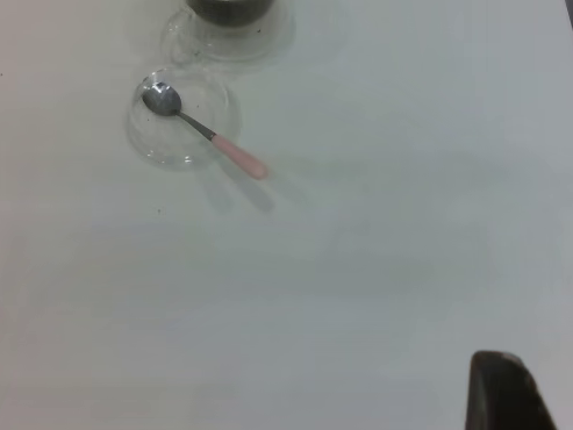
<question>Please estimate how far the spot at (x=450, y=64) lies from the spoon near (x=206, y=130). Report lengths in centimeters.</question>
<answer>20.9 centimeters.</answer>
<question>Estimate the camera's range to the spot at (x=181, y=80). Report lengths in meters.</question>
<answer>0.571 meters.</answer>
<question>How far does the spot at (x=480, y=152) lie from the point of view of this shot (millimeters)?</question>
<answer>540 millimeters.</answer>
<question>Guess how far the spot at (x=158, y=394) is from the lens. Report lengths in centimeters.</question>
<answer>45.2 centimeters.</answer>
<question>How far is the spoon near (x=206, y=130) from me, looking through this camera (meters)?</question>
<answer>0.546 meters.</answer>
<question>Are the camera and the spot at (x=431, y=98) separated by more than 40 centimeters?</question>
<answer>Yes.</answer>
